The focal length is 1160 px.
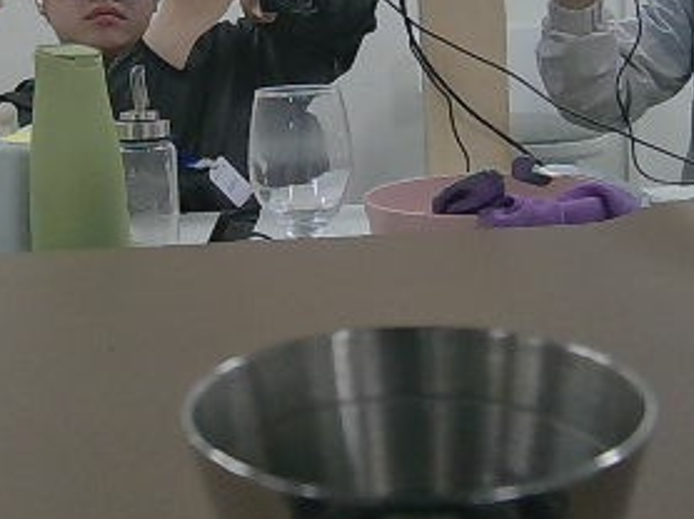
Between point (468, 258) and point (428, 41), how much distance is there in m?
0.681

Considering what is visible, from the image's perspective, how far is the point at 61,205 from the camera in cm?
80.2

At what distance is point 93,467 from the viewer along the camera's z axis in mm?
409

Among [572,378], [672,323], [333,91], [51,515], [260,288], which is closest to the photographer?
[572,378]

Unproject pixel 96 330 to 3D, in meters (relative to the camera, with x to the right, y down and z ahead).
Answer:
(-0.124, 0.035, 0.574)

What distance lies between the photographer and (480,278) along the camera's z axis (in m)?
0.640

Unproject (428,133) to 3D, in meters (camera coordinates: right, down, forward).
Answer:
(0.095, -0.148, 1.362)

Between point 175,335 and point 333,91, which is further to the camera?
point 333,91

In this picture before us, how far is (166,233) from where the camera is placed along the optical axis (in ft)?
3.213

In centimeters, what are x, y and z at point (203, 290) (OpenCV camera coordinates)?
(-7.9, 1.7, 64.1)

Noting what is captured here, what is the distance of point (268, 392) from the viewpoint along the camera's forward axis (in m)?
0.137

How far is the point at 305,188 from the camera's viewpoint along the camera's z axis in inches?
32.27

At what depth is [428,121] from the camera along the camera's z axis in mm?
1356

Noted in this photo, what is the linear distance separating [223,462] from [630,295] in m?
0.506

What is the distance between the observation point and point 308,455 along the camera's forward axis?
0.460 feet

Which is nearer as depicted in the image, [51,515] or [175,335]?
[51,515]

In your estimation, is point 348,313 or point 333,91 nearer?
point 348,313

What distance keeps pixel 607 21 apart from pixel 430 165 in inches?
16.44

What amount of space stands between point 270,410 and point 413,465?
1.9 centimetres

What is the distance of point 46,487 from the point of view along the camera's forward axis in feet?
1.300

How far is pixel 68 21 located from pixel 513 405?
1394 millimetres

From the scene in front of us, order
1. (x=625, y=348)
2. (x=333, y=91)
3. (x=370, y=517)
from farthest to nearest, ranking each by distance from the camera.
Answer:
(x=333, y=91) → (x=625, y=348) → (x=370, y=517)

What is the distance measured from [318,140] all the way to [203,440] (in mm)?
703
